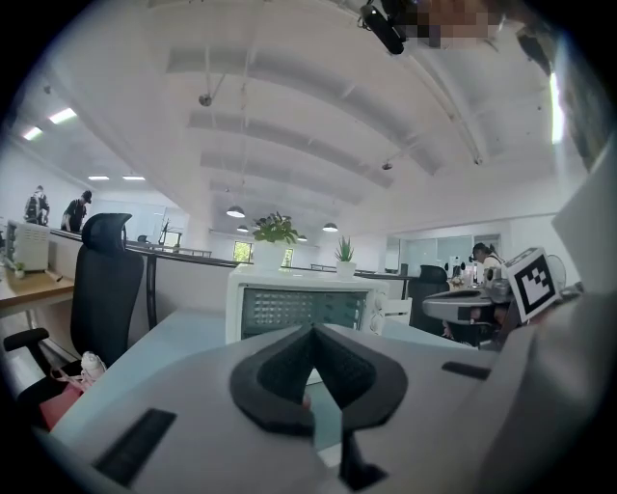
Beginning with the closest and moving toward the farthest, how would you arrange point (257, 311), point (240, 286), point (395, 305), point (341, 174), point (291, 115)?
point (240, 286)
point (257, 311)
point (395, 305)
point (291, 115)
point (341, 174)

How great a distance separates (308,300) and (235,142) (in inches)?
151.34

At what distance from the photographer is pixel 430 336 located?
1.763 ft

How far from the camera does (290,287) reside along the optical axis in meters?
0.28

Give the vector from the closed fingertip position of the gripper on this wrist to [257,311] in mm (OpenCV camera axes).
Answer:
(-192, 161, 359)

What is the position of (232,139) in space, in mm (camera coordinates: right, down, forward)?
(-1771, -2513, 2604)

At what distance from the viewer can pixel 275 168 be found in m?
3.59

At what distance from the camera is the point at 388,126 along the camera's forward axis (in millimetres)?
2026

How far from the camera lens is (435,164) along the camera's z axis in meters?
2.52

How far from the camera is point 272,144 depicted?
2.87 meters

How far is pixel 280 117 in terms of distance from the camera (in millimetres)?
2215

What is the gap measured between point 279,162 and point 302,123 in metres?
1.27

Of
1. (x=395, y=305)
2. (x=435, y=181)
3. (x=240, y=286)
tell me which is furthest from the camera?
(x=435, y=181)

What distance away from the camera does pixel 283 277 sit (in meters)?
0.28

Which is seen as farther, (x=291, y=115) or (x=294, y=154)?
(x=294, y=154)

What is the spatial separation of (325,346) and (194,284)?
75.0 cm

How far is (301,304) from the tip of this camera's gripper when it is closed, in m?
0.46

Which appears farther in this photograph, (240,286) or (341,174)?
(341,174)

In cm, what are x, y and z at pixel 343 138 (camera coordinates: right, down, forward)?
(70.2, -237.5, 261.7)

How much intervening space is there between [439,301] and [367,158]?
12.810ft

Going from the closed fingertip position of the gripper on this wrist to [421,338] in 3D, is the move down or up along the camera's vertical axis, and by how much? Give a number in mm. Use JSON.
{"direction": "down", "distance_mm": 369}

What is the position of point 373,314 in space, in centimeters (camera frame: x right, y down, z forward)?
(17.3, 17.8, 36.5)

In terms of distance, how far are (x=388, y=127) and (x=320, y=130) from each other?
133.1 cm

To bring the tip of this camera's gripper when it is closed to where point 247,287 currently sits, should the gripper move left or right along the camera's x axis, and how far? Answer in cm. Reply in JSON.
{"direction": "left", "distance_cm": 12.4}

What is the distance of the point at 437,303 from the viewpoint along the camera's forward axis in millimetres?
156

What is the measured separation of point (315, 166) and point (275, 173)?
3.755 ft

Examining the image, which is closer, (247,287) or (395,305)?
(247,287)
